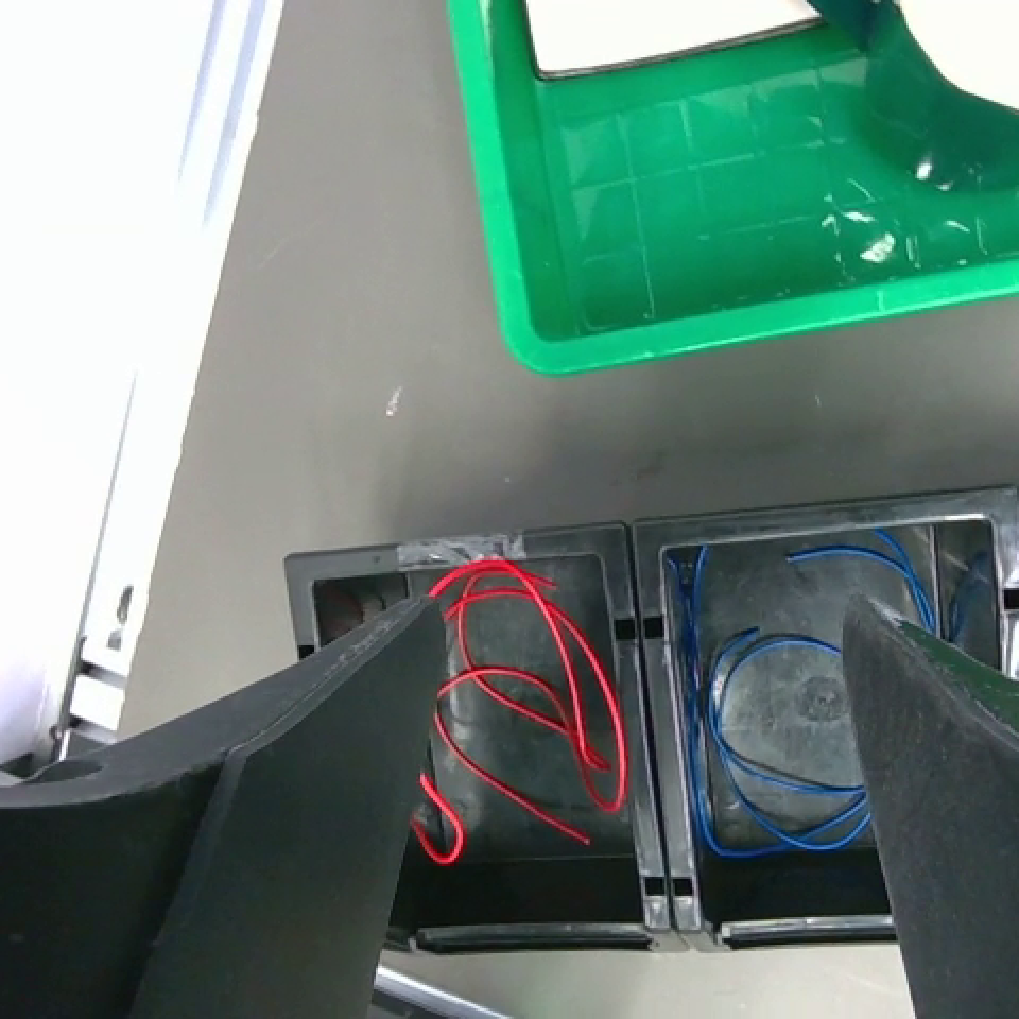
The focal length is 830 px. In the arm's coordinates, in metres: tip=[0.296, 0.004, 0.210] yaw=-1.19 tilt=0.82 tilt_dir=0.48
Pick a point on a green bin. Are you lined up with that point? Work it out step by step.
Green bin: pixel (693, 202)
Where the gripper would land, going straight down: (678, 549)
Gap right in the image: about 0.001 m
Gap up in the image: about 0.130 m
Image right, in the arm's axes = (cos(yaw), sin(yaw)) = (cos(-1.19), sin(-1.19)) = (0.372, -0.928)
Image up, in the arm's axes = (-sin(yaw), cos(yaw)) = (0.928, 0.372)
Move = gap right * image right + gap up * image up = 0.001 * (0.372, -0.928) + 0.130 * (0.928, 0.372) = (0.121, 0.047) m
Target = tip + move = (0.296, 0.004) + (0.121, 0.047) = (0.417, 0.051) m
Distance to move = sqrt(0.121^2 + 0.047^2) = 0.130 m
Lined up (within 0.02 m)? 0.130 >= 0.02, so no
